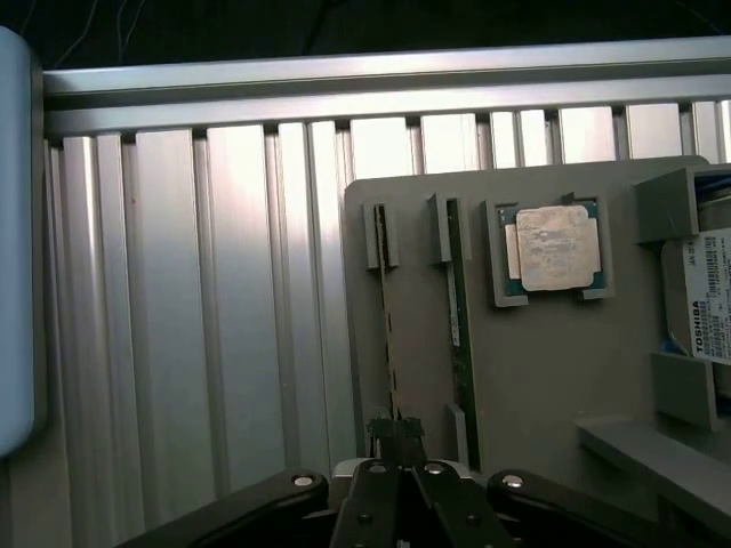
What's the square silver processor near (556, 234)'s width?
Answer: 1.7 inches
